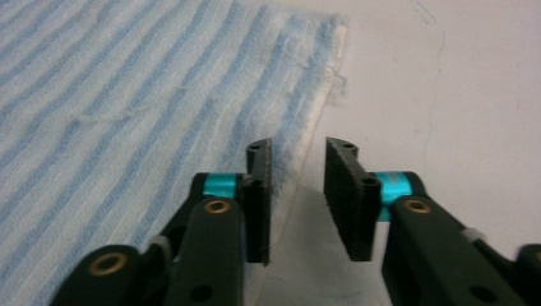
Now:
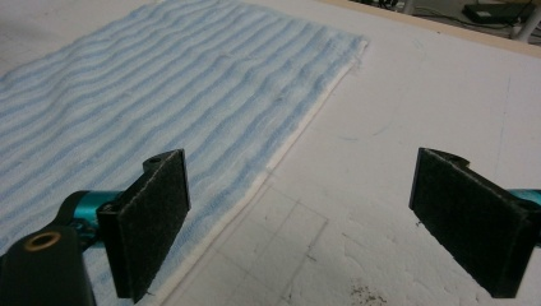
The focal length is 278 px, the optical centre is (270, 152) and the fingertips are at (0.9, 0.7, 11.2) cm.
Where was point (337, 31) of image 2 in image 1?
[289, 11]
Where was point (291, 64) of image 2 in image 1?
[215, 107]
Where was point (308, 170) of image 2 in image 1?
out of view
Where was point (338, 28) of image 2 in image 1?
[289, 4]
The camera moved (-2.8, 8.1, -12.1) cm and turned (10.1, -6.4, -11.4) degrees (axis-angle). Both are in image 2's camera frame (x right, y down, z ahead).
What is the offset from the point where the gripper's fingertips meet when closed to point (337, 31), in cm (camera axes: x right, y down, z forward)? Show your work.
In image 1: (289, 11)
Lens distortion: small
Without the rotation = (289, 11) rotated by (-10.1, 6.4, 11.4) degrees = (340, 75)
Disparity in y = 75 - 31 = 44 px
Pixels from centre = 75 - 152 = -77 px
Depth = (focal length × move down - pixels from centre × move ahead) / disparity = (278 × 8.1 - (-77) × (-12.1)) / 44 = (2251.8 - 931.7) / 44 = 1320.1 / 44 = 30.0 cm
Right of the camera ≈ 7.3 cm
Down from the camera ≈ -13.2 cm
Offset = (right, down, depth) - fingertips = (7.3, -13.2, 30.0) - (0.9, 0.7, 11.2) = (6.4, -13.9, 18.8) cm
Would the fingertips close on that exact spot? no
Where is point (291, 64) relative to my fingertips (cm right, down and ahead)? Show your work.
In image 1: (215, 107)
Lens distortion: small
Without the rotation = (215, 107) rotated by (-10.1, 6.4, 11.4) degrees = (252, 150)
Disparity in y = 150 - 64 = 86 px
Pixels from centre = 150 - 152 = -2 px
Depth = (focal length × move down - pixels from centre × move ahead) / disparity = (278 × 8.1 - (-2) × (-12.1)) / 86 = (2251.8 - 24.2) / 86 = 2227.6 / 86 = 25.9 cm
Right of the camera = (x - centre x) × depth / focal length = (291 - 270) × 25.9 / 278 = 2.0 cm
Down from the camera = (y - centre y) × depth / focal length = (64 - 152) × 25.9 / 278 = -8.2 cm
Offset = (right, down, depth) - fingertips = (2.0, -8.2, 25.9) - (0.9, 0.7, 11.2) = (1.1, -8.9, 14.7) cm
Would the fingertips close on that exact spot? no
